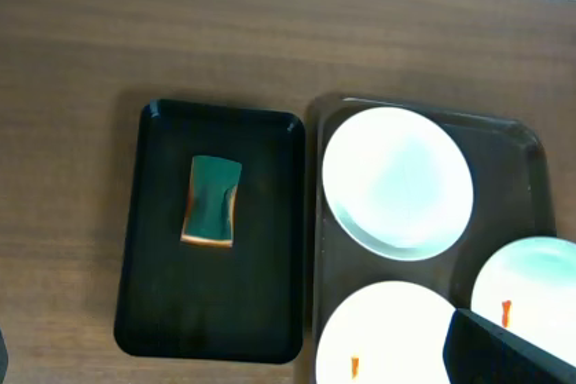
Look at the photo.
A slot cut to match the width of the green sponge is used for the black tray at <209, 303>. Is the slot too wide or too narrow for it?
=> too narrow
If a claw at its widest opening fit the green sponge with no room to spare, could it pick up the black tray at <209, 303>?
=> no
